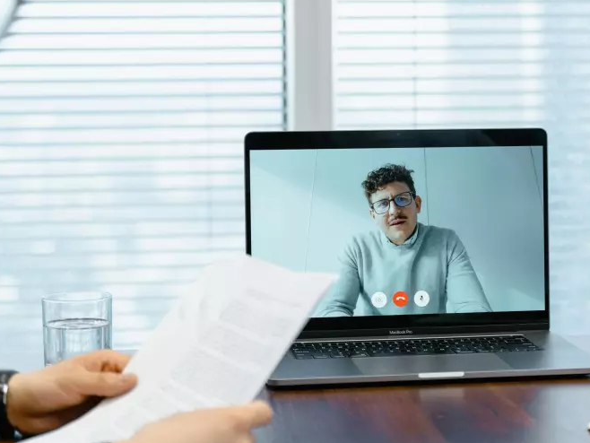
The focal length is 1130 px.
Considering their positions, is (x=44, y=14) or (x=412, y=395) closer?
(x=412, y=395)

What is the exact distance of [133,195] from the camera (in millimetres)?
2564

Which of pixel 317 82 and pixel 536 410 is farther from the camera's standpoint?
pixel 317 82

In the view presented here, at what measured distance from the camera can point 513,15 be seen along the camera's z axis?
2.57 m

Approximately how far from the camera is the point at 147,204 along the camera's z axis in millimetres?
2567

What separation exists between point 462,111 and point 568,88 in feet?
0.86

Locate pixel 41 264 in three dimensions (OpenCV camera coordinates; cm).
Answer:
(-56, 10, 255)

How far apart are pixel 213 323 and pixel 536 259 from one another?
2.25 feet

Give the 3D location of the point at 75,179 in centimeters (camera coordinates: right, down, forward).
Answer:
(-49, -9, 255)

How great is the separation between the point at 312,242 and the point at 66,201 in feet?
3.41

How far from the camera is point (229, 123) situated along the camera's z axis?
2.57 meters

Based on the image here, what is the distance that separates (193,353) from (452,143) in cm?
68

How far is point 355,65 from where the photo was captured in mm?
2559

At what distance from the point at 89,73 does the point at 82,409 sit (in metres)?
1.44

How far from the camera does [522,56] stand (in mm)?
2585

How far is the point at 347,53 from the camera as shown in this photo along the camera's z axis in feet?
8.39

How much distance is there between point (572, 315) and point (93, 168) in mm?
1163

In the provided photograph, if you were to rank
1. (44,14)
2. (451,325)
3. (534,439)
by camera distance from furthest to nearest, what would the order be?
(44,14), (451,325), (534,439)

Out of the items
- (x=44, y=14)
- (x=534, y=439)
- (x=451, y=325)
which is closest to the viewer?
(x=534, y=439)

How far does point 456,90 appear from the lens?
101 inches

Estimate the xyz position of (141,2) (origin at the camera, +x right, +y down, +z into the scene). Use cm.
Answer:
(-34, -49, 252)

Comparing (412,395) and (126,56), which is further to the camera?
(126,56)

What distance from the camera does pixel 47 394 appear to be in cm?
120
